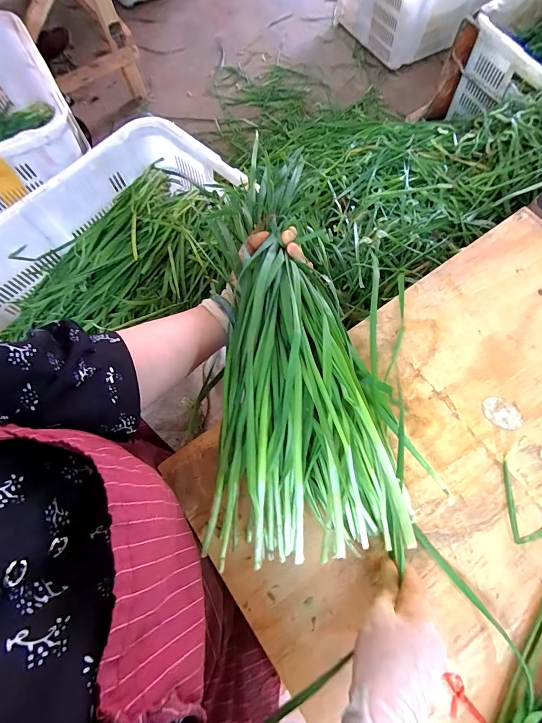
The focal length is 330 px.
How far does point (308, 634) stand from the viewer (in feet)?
1.03

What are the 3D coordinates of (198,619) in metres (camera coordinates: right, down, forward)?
(-0.051, 0.184, 0.237)

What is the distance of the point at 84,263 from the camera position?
0.73 meters

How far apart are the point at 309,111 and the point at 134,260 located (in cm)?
102.6

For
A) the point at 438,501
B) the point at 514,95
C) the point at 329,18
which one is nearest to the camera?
the point at 438,501

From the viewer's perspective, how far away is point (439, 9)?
124.1 centimetres

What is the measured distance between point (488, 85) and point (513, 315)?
97.4 cm

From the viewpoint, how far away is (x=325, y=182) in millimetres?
848

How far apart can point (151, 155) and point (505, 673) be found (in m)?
1.02

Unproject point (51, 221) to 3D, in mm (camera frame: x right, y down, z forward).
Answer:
(-459, -293, 723)

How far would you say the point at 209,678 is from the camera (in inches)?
11.30

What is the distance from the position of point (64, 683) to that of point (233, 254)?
39.2 cm

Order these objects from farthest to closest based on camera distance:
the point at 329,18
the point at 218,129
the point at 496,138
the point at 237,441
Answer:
the point at 329,18 > the point at 218,129 > the point at 496,138 > the point at 237,441

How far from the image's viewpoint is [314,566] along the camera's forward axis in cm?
33.0

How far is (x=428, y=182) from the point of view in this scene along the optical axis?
762mm

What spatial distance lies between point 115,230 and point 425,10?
1.45 meters

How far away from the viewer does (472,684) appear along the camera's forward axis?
29.5 cm

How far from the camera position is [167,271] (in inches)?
28.68

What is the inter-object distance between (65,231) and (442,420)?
2.740 ft

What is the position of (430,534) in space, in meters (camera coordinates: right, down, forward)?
(0.167, 0.181, 0.336)

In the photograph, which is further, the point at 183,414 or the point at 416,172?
the point at 416,172

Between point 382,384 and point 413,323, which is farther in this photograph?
point 413,323

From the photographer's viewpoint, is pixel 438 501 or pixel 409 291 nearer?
pixel 438 501
